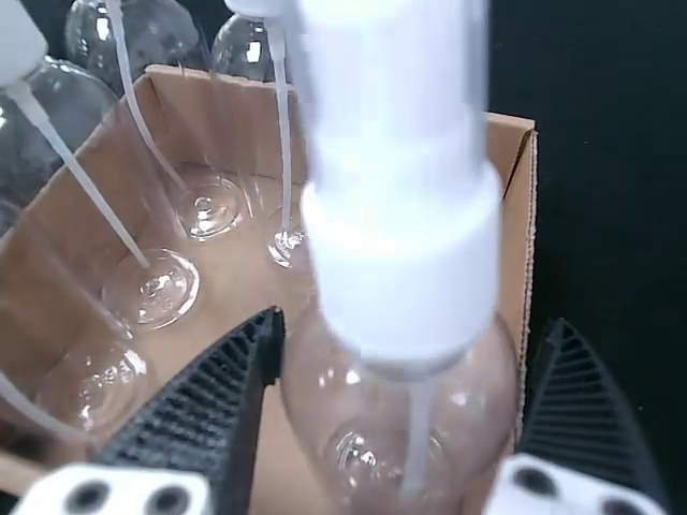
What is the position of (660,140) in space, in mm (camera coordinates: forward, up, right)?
(238, 55, 158)

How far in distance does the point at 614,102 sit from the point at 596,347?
15.1cm

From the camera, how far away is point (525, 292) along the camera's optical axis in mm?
132

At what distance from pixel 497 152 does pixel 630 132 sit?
111 mm

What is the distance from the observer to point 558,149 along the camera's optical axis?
0.239 metres

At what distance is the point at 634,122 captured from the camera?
0.809ft

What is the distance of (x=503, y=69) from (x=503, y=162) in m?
0.130

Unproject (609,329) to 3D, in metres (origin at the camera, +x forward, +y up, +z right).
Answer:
(0.177, -0.028, 0.098)

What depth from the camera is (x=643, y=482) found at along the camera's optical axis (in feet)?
0.238

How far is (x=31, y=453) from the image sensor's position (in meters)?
0.163

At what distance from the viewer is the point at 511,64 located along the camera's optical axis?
0.284m

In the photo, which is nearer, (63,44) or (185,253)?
(185,253)

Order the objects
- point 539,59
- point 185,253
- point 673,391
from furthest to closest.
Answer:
point 539,59, point 185,253, point 673,391

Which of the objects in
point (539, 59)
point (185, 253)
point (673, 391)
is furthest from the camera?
point (539, 59)

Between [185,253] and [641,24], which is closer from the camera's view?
[185,253]

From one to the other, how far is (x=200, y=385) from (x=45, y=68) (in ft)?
0.274

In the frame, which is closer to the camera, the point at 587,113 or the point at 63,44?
the point at 587,113

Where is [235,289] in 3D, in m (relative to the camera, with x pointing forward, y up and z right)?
(0.195, -0.015, -0.040)

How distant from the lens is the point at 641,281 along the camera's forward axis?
0.621 ft

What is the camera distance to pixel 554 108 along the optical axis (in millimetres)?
258

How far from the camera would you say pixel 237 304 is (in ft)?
0.625

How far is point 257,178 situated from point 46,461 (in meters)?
0.132

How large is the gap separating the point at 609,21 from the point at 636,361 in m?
0.235
